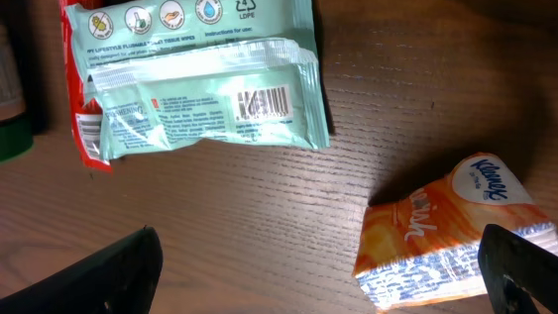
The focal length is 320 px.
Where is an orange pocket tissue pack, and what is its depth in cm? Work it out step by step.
Position in the image: (417, 269)
Edges: (356, 277), (531, 201)
Span in the image = √((531 - 356)² + (277 - 201)²) = 191 px
Physical span ≈ 7.0 cm
Distance = focal length · physical span / span in the image = 320 · 7.0 / 191 = 11.7 cm
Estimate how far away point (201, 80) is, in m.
0.153
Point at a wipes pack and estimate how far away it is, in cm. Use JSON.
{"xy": [234, 91], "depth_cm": 15.2}
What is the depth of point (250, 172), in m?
0.187
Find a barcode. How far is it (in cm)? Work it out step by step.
Position in the image: (261, 104)
Edges: (234, 108), (291, 101)
Span in the image = √((291 - 234)² + (108 - 101)²) = 57 px
Physical span ≈ 2.8 cm
Distance = focal length · physical span / span in the image = 320 · 2.8 / 57 = 15.7 cm
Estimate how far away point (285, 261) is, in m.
0.201
